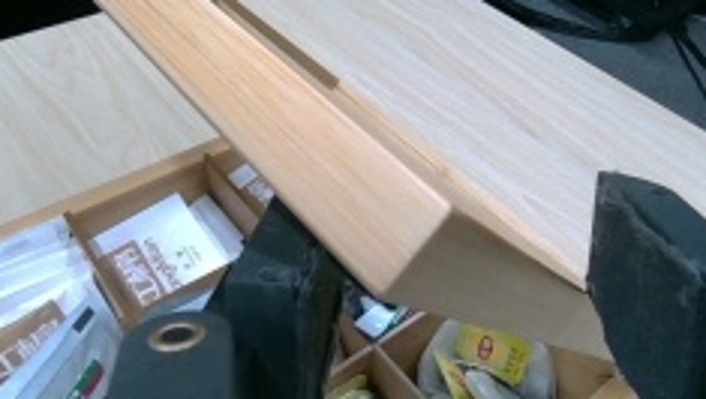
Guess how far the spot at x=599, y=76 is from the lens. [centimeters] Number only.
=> 53.0
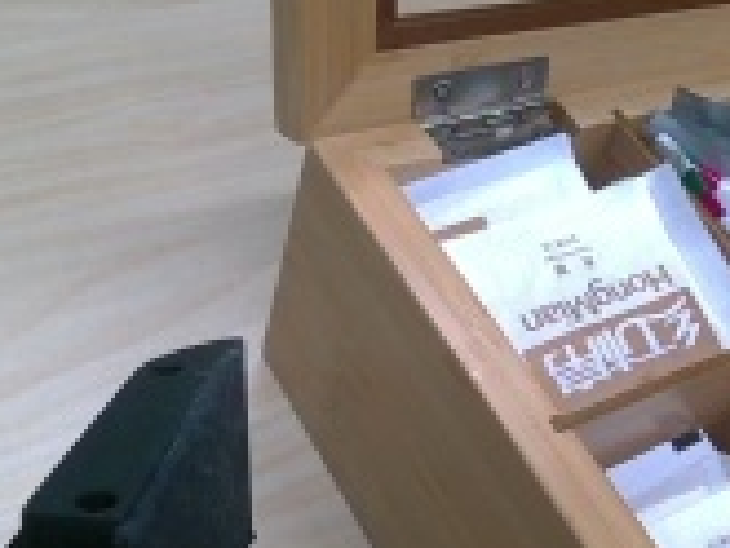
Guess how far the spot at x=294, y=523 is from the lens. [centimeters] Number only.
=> 22.5
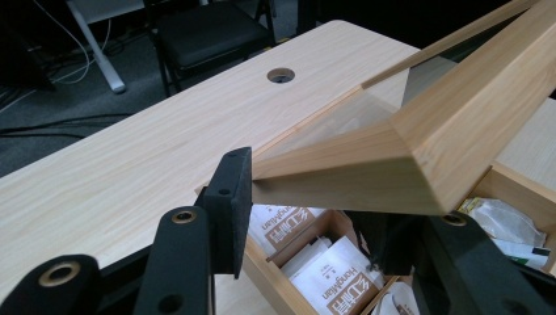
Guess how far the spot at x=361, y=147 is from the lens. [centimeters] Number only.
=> 6.8
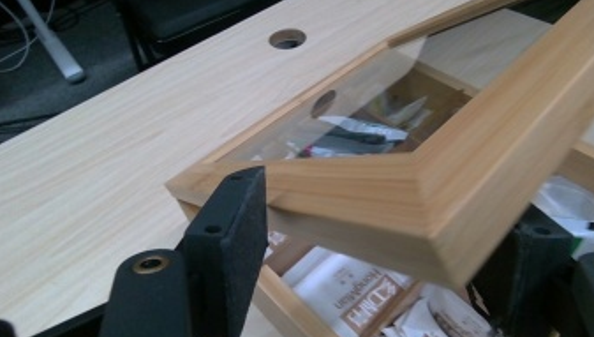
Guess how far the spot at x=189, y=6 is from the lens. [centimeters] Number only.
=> 103.7
